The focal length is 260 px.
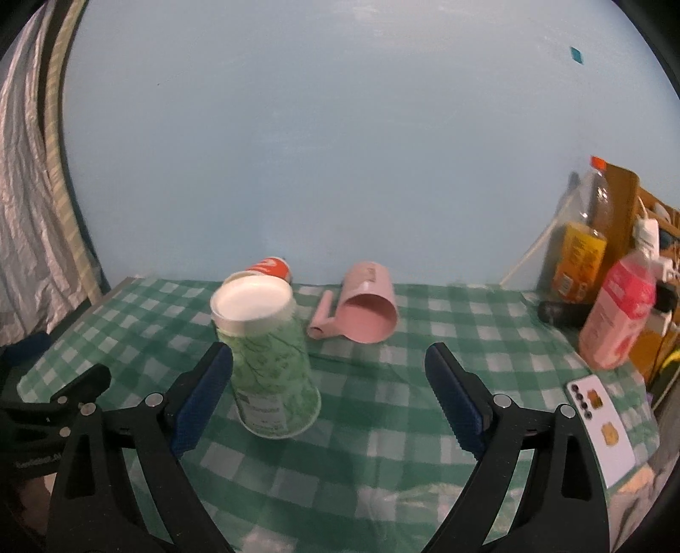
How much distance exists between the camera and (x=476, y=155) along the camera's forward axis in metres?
0.311

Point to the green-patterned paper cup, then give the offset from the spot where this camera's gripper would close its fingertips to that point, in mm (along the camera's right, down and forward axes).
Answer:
[270,362], offset (-42, 22, 41)

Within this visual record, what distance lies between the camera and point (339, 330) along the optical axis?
31.5 cm

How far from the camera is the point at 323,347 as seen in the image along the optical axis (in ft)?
1.035

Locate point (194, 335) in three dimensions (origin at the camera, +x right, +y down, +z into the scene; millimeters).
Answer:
(-192, 83, 330)

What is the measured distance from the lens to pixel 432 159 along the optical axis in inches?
12.90

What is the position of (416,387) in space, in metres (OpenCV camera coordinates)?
(0.092, 0.118, 0.251)

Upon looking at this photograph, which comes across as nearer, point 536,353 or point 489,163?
point 536,353

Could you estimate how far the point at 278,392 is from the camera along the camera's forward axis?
182 mm

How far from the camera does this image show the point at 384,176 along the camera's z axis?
35.1 cm

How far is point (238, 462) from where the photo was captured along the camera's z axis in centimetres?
17.9

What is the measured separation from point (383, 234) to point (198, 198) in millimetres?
314

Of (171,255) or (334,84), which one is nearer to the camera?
(334,84)

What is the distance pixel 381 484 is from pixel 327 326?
19.4cm

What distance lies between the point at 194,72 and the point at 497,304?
2.061 ft

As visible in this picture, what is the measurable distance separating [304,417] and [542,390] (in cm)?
27.2

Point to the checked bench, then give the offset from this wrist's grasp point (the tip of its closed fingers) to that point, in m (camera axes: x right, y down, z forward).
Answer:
(383, 404), offset (0.051, 0.091, 0.107)

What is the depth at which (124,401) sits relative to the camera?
21.2 centimetres

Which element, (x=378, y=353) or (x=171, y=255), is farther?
(x=171, y=255)
